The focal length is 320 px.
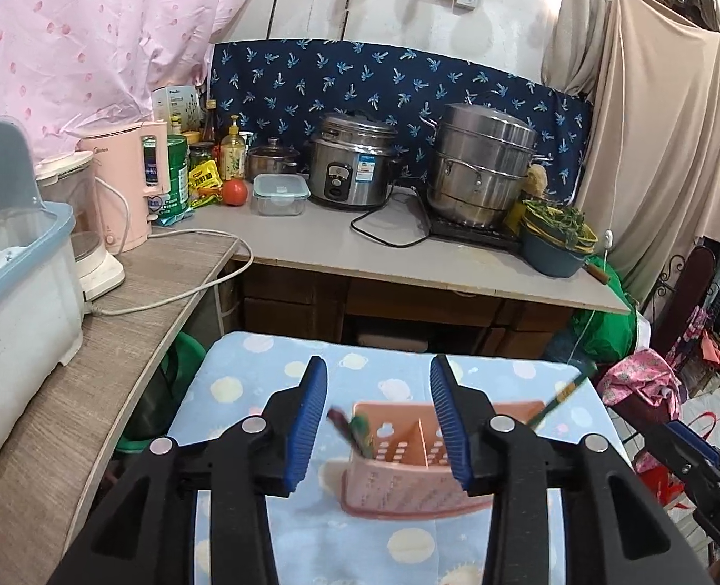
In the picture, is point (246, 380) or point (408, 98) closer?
point (246, 380)

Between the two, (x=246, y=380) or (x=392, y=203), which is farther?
(x=392, y=203)

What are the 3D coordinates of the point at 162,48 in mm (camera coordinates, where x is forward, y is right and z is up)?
(602, -592, 694)

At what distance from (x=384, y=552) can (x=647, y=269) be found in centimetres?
147.4

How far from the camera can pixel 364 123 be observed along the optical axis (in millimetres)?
789

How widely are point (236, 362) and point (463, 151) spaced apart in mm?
704

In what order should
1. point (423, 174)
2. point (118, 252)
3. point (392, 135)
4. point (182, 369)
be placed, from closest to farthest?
1. point (118, 252)
2. point (182, 369)
3. point (392, 135)
4. point (423, 174)

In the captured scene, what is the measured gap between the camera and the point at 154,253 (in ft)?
1.772

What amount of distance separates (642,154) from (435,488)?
1.345 meters

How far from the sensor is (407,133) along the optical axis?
104.0cm

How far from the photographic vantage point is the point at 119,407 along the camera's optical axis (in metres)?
0.278

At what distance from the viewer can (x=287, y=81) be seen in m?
0.937

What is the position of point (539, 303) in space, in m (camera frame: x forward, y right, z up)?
(0.837, 0.519, -0.036)

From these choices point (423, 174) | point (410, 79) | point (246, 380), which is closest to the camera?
point (246, 380)

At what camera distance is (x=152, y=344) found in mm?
367

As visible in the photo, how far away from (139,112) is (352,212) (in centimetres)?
71.4

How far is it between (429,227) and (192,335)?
2.232 feet

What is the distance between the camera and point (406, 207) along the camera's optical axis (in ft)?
3.390

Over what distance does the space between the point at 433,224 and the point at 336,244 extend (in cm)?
28.2

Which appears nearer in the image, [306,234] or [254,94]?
[306,234]

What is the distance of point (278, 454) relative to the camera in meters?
0.072

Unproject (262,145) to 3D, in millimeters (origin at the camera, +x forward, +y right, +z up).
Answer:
(997, -339, 498)

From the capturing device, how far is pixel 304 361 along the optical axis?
1.590ft
